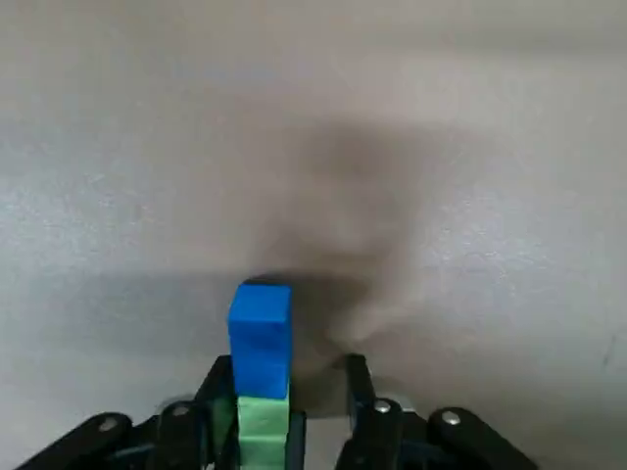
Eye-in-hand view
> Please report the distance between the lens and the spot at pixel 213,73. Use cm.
10.7 centimeters
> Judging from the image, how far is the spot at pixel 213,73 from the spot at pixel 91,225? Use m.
0.068 meters
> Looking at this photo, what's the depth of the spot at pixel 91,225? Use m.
0.130 meters
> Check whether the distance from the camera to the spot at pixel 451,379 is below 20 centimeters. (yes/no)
yes
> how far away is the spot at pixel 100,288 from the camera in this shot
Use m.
0.142 meters
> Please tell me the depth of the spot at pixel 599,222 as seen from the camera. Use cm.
12.1 centimeters
